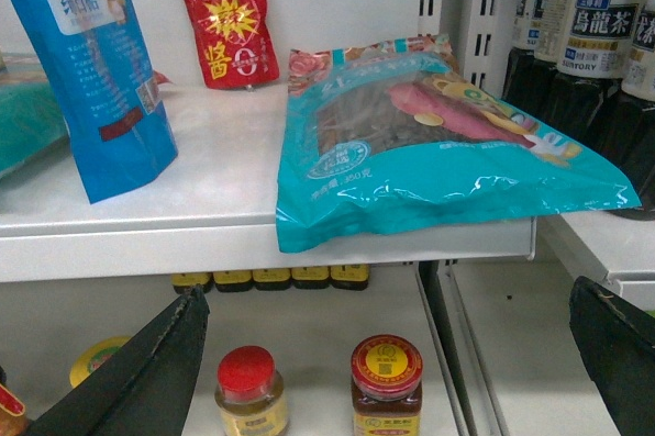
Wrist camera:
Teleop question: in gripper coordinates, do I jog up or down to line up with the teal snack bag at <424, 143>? down
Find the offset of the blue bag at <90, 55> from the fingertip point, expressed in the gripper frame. 0.16m to the left, 0.01m up and 0.21m forward
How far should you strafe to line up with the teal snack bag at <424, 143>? 0.04m to the right
